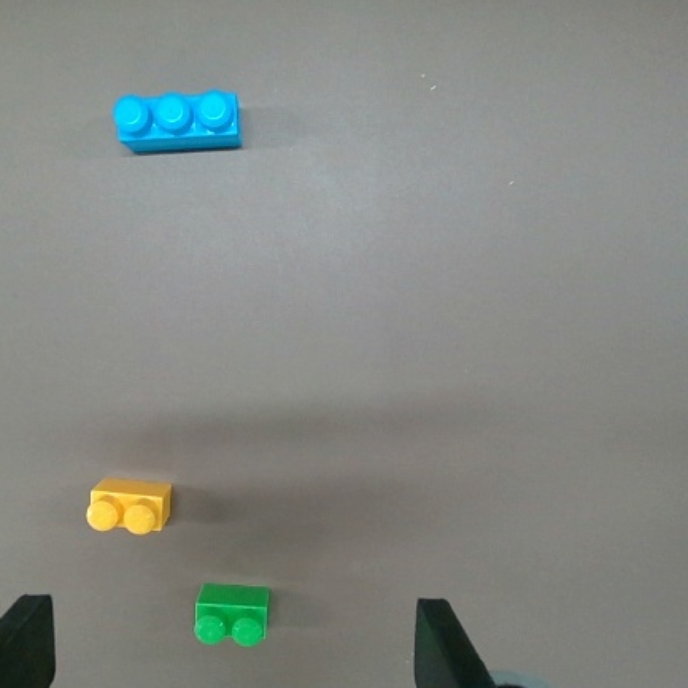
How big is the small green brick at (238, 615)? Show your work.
Actual span: about 6.3 cm
Edge pixels: (195, 613), (268, 617)
Apparent span = sqrt((268 - 195)^2 + (617 - 613)^2) = 73 px
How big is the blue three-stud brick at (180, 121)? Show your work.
Actual span: about 9.2 cm
Edge pixels: (117, 125), (239, 118)
Apparent span = sqrt((239 - 117)^2 + (125 - 118)^2) = 122 px
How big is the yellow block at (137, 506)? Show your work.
Actual span: about 6.4 cm
Edge pixels: (92, 503), (169, 509)
Apparent span = sqrt((169 - 92)^2 + (509 - 503)^2) = 77 px
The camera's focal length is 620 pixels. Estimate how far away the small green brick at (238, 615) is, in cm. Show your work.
Depth = focal length * actual span / apparent span = 620 * 6.3 / 73 = 53.5 cm
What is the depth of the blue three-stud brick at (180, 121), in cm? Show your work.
Depth = focal length * actual span / apparent span = 620 * 9.2 / 122 = 46.8 cm
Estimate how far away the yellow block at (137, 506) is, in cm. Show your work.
Depth = focal length * actual span / apparent span = 620 * 6.4 / 77 = 51.5 cm
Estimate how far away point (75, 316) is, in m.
0.536
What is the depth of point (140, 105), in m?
0.457
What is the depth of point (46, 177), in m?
0.519
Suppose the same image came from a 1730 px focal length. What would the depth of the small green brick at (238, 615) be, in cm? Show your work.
Depth = focal length * actual span / apparent span = 1730 * 6.3 / 73 = 149.3 cm
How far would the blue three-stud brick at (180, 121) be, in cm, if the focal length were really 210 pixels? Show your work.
Depth = focal length * actual span / apparent span = 210 * 9.2 / 122 = 15.8 cm
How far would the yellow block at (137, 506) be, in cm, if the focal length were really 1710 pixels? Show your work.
Depth = focal length * actual span / apparent span = 1710 * 6.4 / 77 = 142.1 cm
